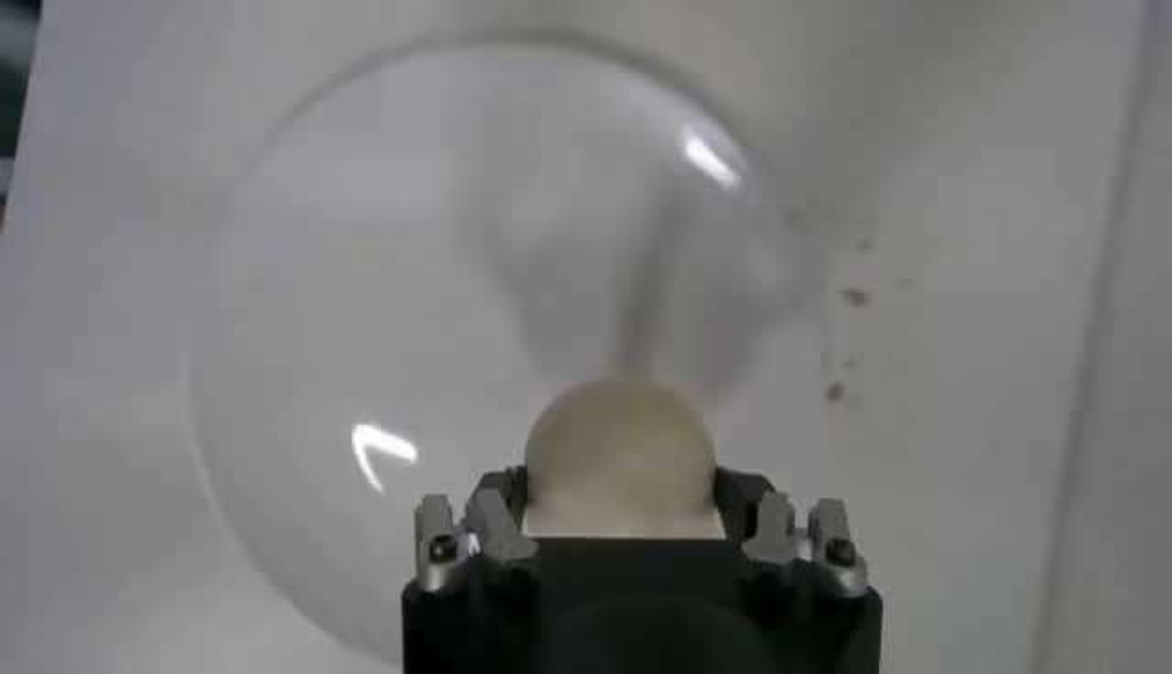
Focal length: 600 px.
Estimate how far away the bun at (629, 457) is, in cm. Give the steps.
Actual size ≈ 7.4 cm
Edges: (524, 457), (715, 457)
Apparent size = 715 - 524 = 191 px
Depth = focal length * actual size / apparent size = 600 * 7.4 / 191 = 23.2 cm
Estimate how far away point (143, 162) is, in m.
0.303
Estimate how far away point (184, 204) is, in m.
0.305
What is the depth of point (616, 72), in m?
0.314
